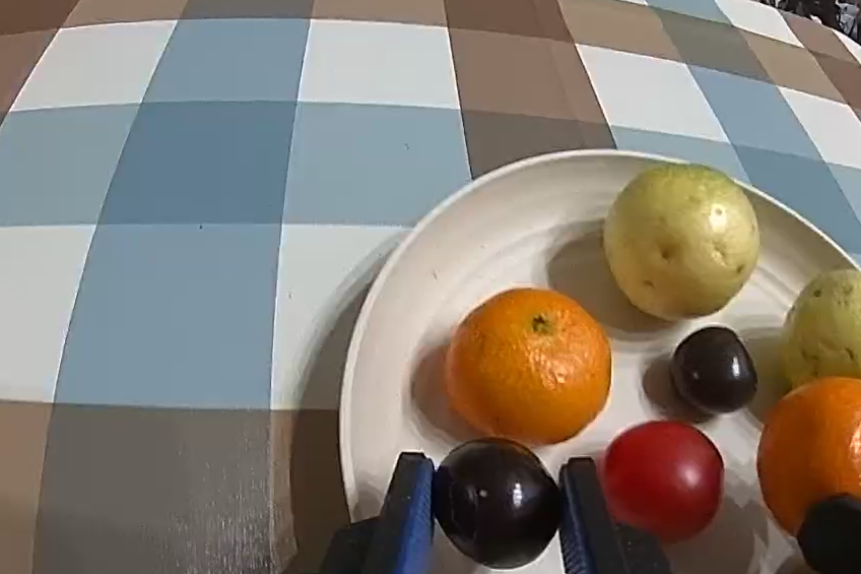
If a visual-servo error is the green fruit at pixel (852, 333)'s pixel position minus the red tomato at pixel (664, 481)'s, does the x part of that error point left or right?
right
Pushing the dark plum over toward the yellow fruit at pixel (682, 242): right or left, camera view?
right
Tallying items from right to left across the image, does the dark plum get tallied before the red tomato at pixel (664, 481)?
no
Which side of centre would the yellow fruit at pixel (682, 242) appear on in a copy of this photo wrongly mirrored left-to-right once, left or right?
left
